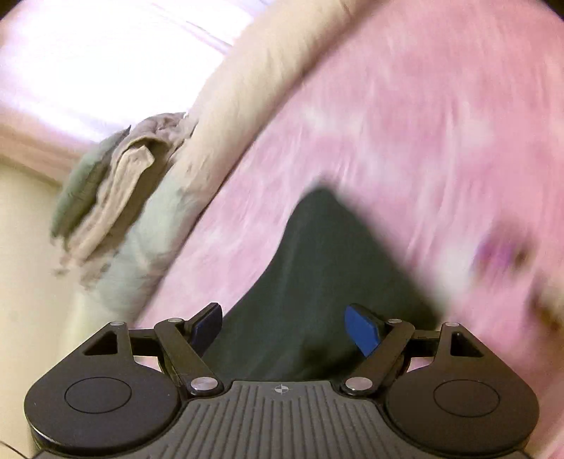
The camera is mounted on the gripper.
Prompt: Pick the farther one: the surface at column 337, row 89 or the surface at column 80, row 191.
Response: The surface at column 80, row 191

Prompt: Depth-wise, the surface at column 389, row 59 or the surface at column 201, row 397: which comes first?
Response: The surface at column 201, row 397

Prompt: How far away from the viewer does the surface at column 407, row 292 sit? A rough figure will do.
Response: Approximately 20cm

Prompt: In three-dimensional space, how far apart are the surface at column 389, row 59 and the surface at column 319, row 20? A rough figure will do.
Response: Approximately 18cm

